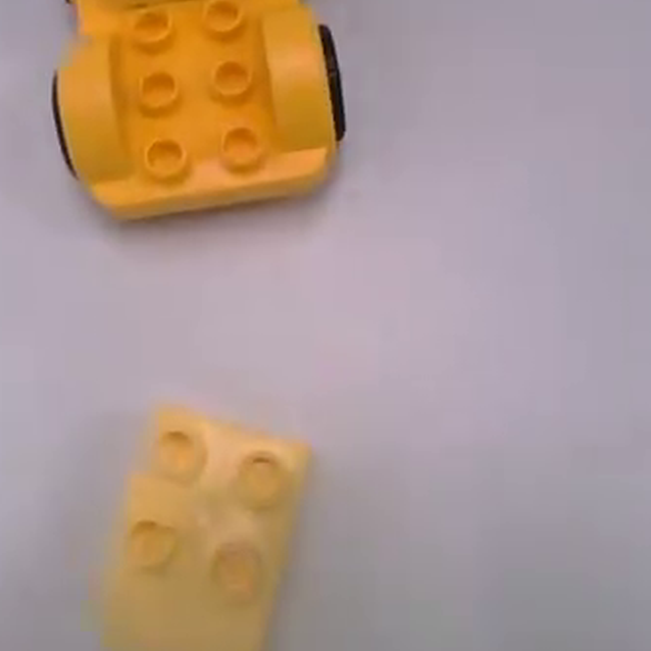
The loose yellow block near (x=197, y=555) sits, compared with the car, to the left in the photo.
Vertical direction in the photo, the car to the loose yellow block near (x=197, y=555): down.
